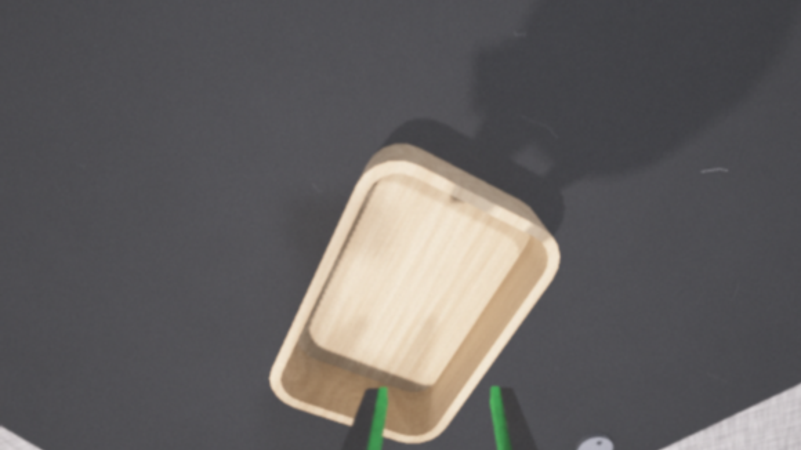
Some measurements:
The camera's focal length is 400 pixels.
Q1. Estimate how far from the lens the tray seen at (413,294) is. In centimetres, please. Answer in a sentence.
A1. In this image, the depth of the tray seen at (413,294) is roughly 20.0 cm.

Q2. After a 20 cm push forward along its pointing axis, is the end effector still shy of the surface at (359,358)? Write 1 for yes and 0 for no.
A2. 0

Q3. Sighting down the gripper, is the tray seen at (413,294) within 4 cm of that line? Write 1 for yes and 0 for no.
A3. 1

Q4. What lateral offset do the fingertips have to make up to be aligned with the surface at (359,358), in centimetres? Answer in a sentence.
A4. With respect to the gripper tips, the lateral displacement of the surface at (359,358) is 4.2 cm to the left.

